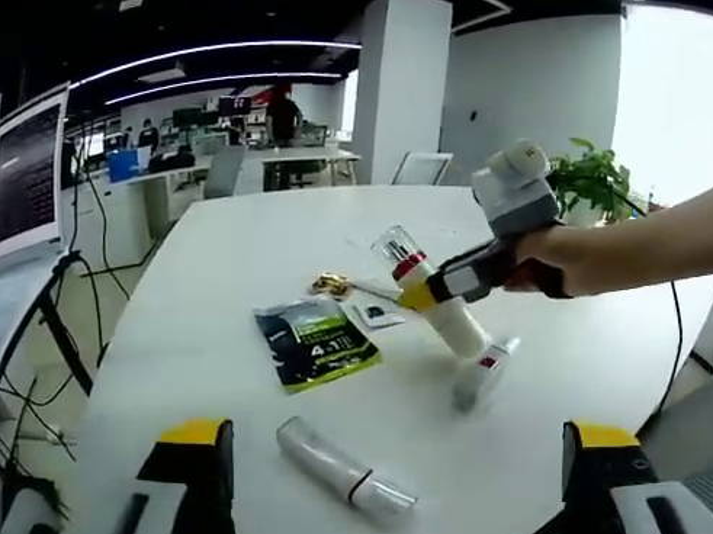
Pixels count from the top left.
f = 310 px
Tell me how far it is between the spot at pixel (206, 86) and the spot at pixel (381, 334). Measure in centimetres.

664.9

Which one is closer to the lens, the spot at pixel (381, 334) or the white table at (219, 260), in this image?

spot at pixel (381, 334)

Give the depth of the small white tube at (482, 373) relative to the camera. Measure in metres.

0.274

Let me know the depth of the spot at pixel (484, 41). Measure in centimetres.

276.0

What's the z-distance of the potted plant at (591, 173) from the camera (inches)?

31.2

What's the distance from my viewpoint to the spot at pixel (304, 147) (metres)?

3.501

